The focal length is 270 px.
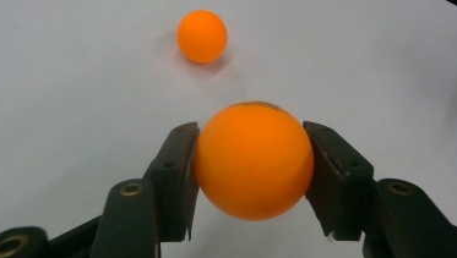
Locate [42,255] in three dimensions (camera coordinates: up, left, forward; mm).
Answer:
(-26, 38, 53)

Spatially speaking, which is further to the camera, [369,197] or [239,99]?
[239,99]

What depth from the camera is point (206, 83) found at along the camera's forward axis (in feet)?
0.693

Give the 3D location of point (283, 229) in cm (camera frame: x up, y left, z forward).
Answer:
(-6.2, -3.4, 16.6)

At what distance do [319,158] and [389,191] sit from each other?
2.0 centimetres

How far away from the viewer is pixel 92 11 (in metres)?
0.226

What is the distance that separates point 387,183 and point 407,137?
0.192 m

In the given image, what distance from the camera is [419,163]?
0.706ft

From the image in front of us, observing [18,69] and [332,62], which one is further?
[332,62]

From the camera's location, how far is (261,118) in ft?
0.230

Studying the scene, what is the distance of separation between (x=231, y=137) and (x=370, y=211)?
0.136 ft

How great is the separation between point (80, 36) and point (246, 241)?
0.653ft

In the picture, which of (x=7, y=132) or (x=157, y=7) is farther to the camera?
(x=157, y=7)

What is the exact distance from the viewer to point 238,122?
0.070 m

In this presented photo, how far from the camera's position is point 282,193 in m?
0.075

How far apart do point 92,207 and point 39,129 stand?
0.064 metres

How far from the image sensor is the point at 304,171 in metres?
0.077

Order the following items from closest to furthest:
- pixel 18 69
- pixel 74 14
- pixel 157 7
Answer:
1. pixel 18 69
2. pixel 74 14
3. pixel 157 7

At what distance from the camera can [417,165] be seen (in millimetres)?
213

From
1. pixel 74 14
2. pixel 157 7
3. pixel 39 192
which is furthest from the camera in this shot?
pixel 157 7

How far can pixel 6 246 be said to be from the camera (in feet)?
0.171

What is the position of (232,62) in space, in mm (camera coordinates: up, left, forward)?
(58, -3, 230)

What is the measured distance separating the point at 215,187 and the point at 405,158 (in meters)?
0.200
